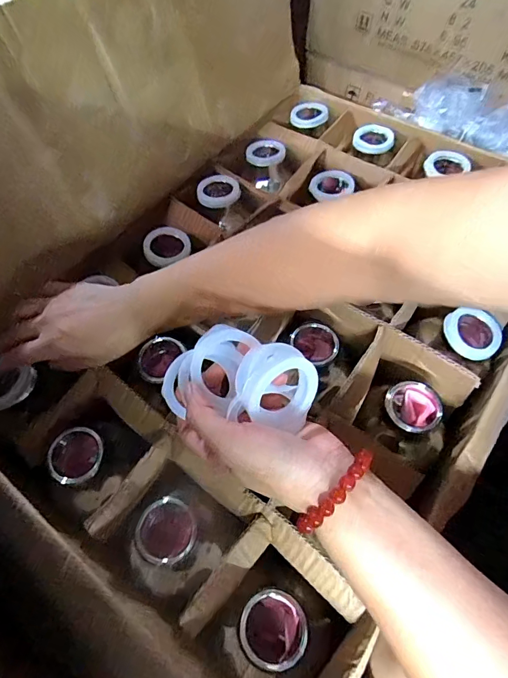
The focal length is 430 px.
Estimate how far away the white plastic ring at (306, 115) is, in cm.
67.0
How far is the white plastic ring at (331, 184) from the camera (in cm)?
59.5
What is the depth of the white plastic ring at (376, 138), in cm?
63.2
